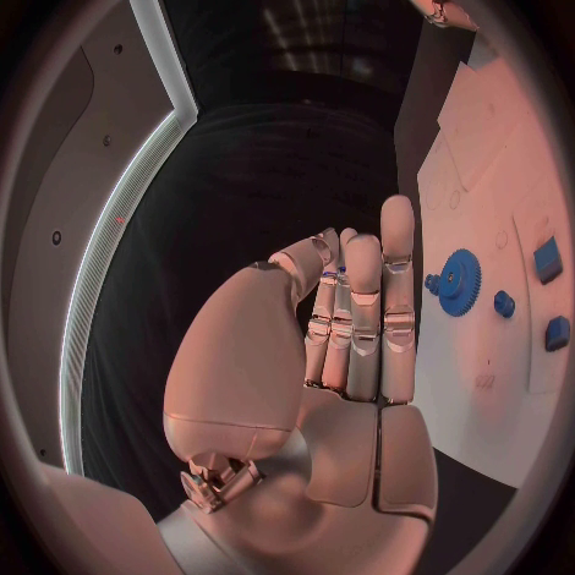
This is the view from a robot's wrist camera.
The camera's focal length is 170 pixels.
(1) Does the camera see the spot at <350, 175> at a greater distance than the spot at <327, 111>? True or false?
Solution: false
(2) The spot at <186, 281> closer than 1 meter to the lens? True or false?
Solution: true
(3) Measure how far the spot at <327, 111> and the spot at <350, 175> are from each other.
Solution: 0.502 meters
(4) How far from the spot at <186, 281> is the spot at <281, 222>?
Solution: 0.464 meters
